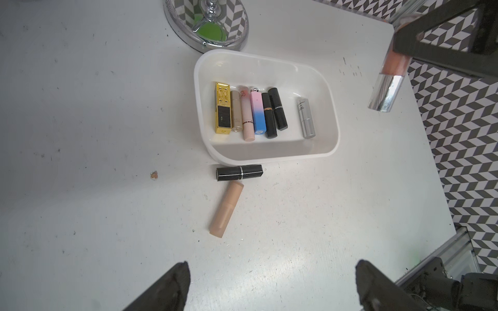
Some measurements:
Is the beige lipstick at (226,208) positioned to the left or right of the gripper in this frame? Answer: Left
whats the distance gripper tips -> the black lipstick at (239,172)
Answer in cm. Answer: ~20.1 cm
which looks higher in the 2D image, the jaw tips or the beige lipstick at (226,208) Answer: The beige lipstick at (226,208)
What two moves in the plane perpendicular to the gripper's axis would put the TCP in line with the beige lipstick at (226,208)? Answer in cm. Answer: Left: 6.1 cm, then down: 9.4 cm
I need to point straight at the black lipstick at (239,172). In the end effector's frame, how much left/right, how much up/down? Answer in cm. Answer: Left: 4.0 cm, then down: 5.1 cm
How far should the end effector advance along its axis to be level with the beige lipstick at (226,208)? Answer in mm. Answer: ~158 mm
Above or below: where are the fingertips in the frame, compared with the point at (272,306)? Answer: Above
